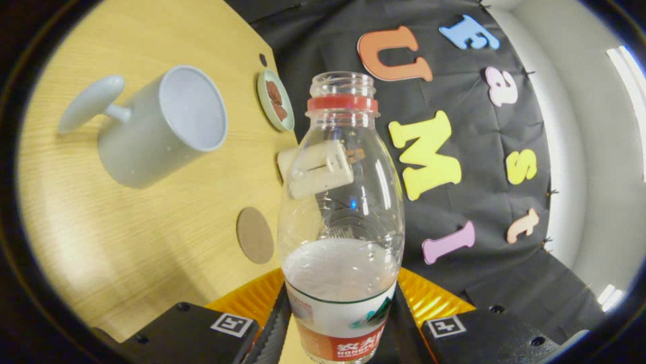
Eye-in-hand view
**Question:** What's the camera depth reading for the spot at x=516, y=207 in meters?
**Answer:** 0.861m

**Question:** How much greater is the camera distance to the spot at x=287, y=164 than to the pale grey cup located at x=162, y=126 in meters?
**Answer:** 0.392m

**Question:** From where this photo was taken, how far away is the round brown coaster located at x=255, y=235 in meters?
**Answer:** 0.335m

**Question:** Judging from the image, how far is the spot at x=287, y=164 from the round brown coaster located at x=255, y=235 in meters?
**Answer:** 0.201m

**Question:** I want to know how far the spot at x=200, y=234 is from the camera. I need it in meters.
**Answer:** 0.223m

